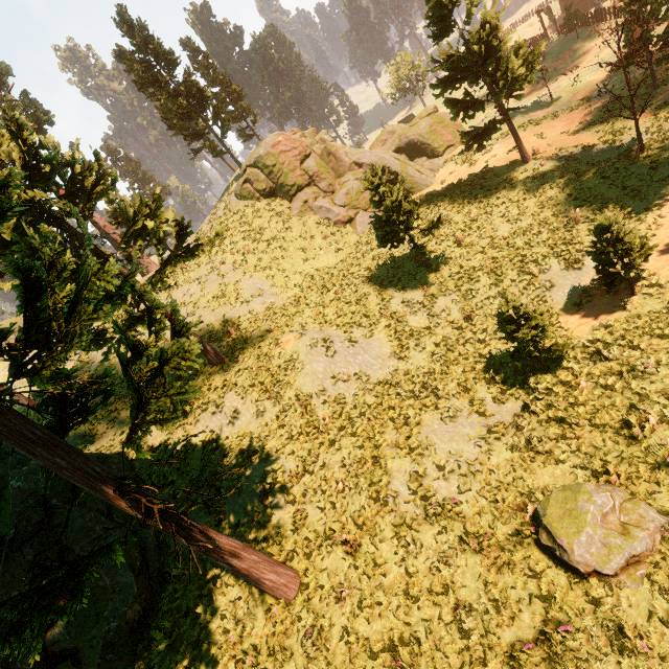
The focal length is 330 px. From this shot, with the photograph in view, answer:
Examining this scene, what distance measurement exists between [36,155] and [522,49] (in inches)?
983

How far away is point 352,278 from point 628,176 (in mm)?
15423

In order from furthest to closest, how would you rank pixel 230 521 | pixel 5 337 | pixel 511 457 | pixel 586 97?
1. pixel 586 97
2. pixel 230 521
3. pixel 511 457
4. pixel 5 337

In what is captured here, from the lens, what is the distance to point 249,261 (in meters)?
27.9

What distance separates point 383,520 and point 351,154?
3104 cm

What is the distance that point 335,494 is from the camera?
420 inches

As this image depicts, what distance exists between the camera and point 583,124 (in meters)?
24.5

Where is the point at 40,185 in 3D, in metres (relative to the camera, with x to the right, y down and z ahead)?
(-12.76, -6.46, 14.50)

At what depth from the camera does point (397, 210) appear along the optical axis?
1720 cm

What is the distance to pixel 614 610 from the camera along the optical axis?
6.01m

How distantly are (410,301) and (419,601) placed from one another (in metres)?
12.7

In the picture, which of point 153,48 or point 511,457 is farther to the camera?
point 153,48

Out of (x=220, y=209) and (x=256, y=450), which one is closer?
(x=256, y=450)

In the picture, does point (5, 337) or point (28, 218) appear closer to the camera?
point (5, 337)

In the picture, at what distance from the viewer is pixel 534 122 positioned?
94.5 ft

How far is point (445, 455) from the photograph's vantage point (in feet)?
33.7

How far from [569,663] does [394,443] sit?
6.21 metres

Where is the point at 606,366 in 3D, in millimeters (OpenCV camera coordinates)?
(8738, 1023, 10734)

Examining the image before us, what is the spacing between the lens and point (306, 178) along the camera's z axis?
29.0 metres

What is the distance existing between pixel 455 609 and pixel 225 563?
535cm

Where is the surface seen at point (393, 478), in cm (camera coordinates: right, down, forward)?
(180, 438, 1020)

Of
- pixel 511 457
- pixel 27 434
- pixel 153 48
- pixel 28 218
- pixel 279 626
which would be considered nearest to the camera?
pixel 27 434

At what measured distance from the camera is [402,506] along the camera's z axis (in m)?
9.66
